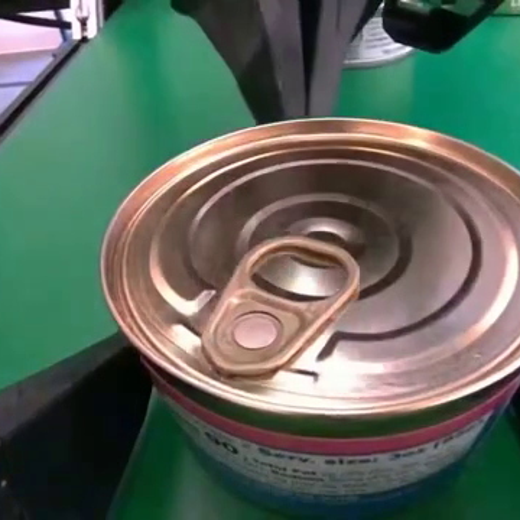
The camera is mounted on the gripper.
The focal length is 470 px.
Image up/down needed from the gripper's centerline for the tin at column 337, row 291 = up
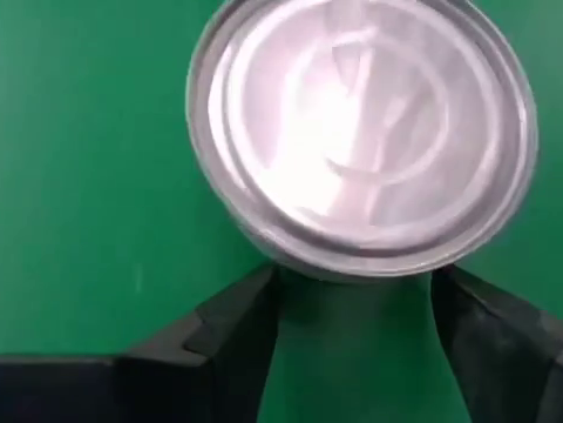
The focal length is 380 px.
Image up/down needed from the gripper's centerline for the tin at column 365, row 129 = up
